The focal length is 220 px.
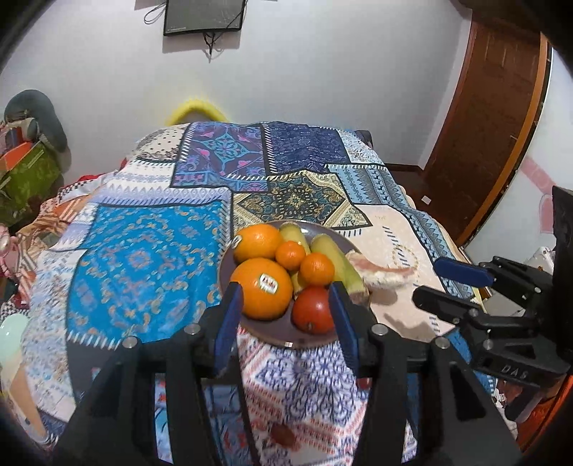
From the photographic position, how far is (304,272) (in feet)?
0.727

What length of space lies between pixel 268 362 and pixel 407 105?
1956 millimetres

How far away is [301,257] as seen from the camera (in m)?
0.238

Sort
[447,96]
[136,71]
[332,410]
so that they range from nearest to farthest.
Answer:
[332,410]
[136,71]
[447,96]

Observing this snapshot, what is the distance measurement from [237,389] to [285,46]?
138.5 cm

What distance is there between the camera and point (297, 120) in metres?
1.283

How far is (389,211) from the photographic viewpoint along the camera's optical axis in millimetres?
410

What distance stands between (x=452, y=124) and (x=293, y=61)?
153.9 cm

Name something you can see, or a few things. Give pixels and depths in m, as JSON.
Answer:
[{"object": "round dark brown plate", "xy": [287, 335], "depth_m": 0.210}, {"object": "red tomato", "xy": [310, 311], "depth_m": 0.202}, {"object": "sticker", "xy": [263, 284], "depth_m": 0.201}]

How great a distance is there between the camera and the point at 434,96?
1382 mm

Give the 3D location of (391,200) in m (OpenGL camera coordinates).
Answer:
(0.246, 0.072, -0.476)

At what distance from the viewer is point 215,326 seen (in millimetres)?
78

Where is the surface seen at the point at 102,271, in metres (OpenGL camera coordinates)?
(-0.230, -0.050, -0.198)

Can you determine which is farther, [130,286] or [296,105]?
[296,105]

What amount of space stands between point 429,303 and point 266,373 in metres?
0.165

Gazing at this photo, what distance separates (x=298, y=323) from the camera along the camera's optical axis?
0.209 m

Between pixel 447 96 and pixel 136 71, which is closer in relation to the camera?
pixel 136 71

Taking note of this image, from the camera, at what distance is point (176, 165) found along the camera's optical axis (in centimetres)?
39.0
